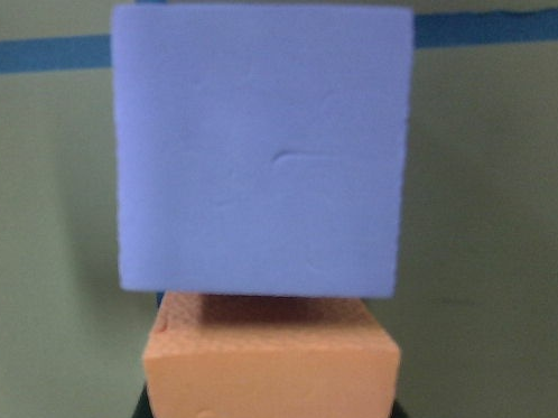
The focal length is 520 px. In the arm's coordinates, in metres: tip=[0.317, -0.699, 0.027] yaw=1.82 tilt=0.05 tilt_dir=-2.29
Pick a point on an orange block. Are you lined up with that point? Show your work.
Orange block: pixel (272, 415)
Spot straight below the gripper: (263, 394)
Gap right in the image ≈ 0.002 m
Gap up in the image ≈ 0.011 m (as if seen from straight overhead; perspective puts the point's pixel below the landing spot)
Image right, in the arm's axes = (cos(yaw), sin(yaw)) = (cos(1.82), sin(1.82)) = (-0.247, 0.969)
Image up, in the arm's axes = (-sin(yaw), cos(yaw)) = (-0.969, -0.247)
Move = gap right · image right + gap up · image up = 0.002 · (-0.247, 0.969) + 0.011 · (-0.969, -0.247) = (-0.011, -0.001) m
New position = tip + move = (0.317, -0.699) + (-0.011, -0.001) = (0.306, -0.700) m
Length of the move = √((-0.011)² + (-0.001)²) = 0.011 m
Lined up (within 0.02 m)? 0.011 < 0.02, so yes
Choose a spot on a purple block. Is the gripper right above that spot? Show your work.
Purple block: pixel (261, 146)
Spot straight below the gripper: (263, 394)
Gap right in the image ≈ -0.002 m
Gap up in the image ≈ 0.071 m
Image right, in the arm's axes = (cos(yaw), sin(yaw)) = (cos(1.82), sin(1.82)) = (-0.247, 0.969)
Image up, in the arm's axes = (-sin(yaw), cos(yaw)) = (-0.969, -0.247)
Move = gap right · image right + gap up · image up = -0.002 · (-0.247, 0.969) + 0.071 · (-0.969, -0.247) = (-0.068, -0.019) m
New position = tip + move = (0.317, -0.699) + (-0.068, -0.019) = (0.249, -0.718) m
Length of the move = √((-0.068)² + (-0.019)²) = 0.071 m
Lined up (within 0.02 m)? 0.071 ≥ 0.02, so no
